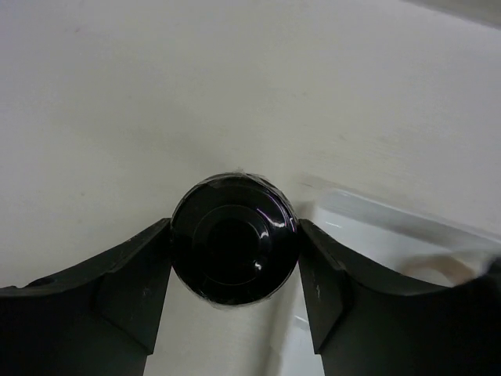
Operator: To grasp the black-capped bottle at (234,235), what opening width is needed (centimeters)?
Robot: 5.2 centimeters
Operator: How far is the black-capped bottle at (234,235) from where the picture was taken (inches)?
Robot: 4.6 inches
